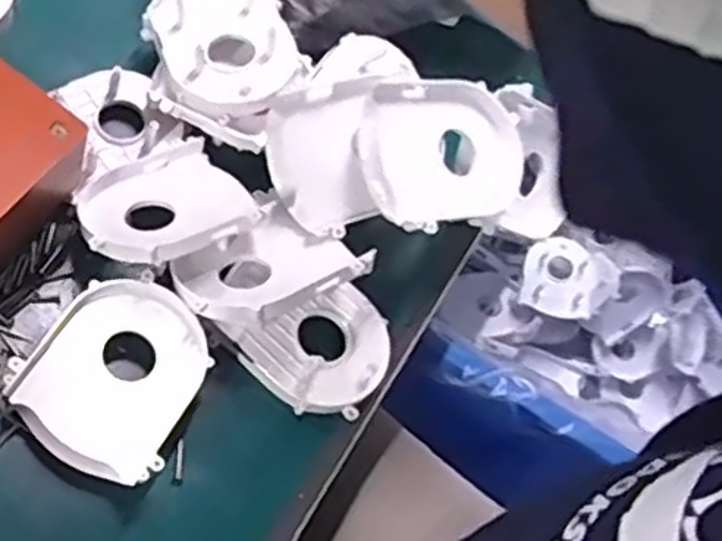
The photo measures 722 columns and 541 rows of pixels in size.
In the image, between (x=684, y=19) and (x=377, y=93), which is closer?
(x=684, y=19)

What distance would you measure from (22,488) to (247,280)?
141mm

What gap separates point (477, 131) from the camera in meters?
0.44

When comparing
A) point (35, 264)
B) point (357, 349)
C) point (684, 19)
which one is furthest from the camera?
point (357, 349)

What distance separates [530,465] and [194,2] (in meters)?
0.42

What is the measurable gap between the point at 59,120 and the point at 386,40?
0.625ft

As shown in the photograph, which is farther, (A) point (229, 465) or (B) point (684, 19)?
(A) point (229, 465)

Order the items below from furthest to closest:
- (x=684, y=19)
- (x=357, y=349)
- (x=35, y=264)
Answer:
(x=357, y=349) > (x=35, y=264) > (x=684, y=19)

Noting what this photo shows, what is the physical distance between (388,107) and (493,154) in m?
0.06

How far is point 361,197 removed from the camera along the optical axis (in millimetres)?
409

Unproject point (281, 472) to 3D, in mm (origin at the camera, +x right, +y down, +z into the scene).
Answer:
(-37, 90, 383)

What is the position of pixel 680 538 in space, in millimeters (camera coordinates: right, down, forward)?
(69, 62, 223)

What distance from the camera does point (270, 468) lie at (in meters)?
0.38

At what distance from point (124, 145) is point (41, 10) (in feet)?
0.35

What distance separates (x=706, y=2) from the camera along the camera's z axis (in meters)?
0.22

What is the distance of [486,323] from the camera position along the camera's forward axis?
0.89 m

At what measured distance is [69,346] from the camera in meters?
0.35

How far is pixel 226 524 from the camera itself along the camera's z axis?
0.37 metres

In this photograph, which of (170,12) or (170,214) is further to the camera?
(170,12)

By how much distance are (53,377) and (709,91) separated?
0.817 ft

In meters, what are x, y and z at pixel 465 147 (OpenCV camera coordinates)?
(0.046, -0.059, 0.438)

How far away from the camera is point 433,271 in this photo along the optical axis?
1.429 ft

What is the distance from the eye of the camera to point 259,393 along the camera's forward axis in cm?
39.0
